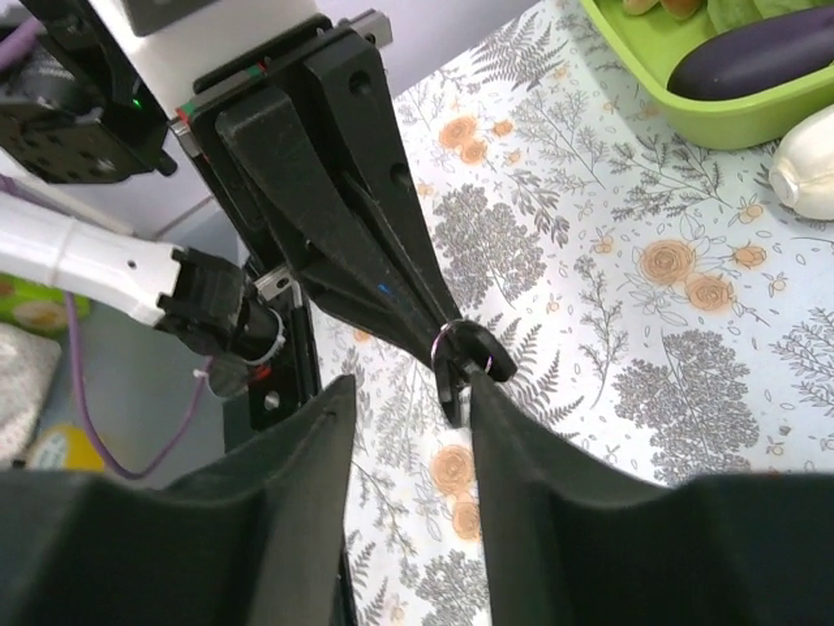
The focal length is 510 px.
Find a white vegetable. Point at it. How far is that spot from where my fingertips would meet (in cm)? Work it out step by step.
Where the fingertips would meet: pixel (412, 384), depth ≈ 14.9 cm
White vegetable: pixel (803, 159), depth ≈ 32.0 cm
Forward = object depth − fingertip depth = 32.0 − 14.9 = 17.1 cm
Right of the fingertips ≈ 24.5 cm
Down from the fingertips ≈ -12.0 cm
Distance = √(forward² + right² + down²) = √(17.1² + 24.5² + (-12.0)²) = 32.2 cm
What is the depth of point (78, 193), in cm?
72.0
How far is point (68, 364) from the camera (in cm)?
79.3
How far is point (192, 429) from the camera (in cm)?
59.7
